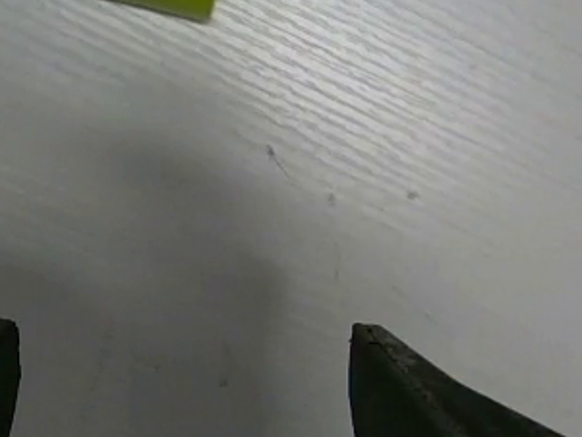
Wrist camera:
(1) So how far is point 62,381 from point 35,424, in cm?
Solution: 1.4cm.
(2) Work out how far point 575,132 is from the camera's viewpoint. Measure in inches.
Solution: 7.7in.
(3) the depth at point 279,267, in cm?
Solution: 19.2cm.
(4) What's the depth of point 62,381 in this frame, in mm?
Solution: 189mm.
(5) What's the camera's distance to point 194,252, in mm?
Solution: 188mm.
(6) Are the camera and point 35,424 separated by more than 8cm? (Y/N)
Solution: Y.
